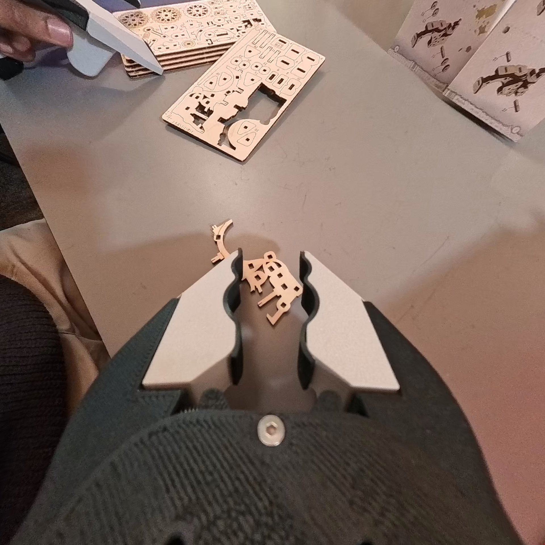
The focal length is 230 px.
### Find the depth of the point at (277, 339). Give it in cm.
15.2 cm.

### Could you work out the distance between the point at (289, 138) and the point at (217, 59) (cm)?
13.6 cm.

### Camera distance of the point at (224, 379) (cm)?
7.1 cm.

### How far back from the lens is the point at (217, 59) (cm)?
25.2 cm.

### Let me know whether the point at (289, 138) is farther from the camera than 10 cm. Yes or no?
Yes.

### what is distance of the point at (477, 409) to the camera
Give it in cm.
14.1 cm.

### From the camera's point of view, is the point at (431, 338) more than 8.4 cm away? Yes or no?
Yes.

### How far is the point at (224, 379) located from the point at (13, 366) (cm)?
19.1 cm.

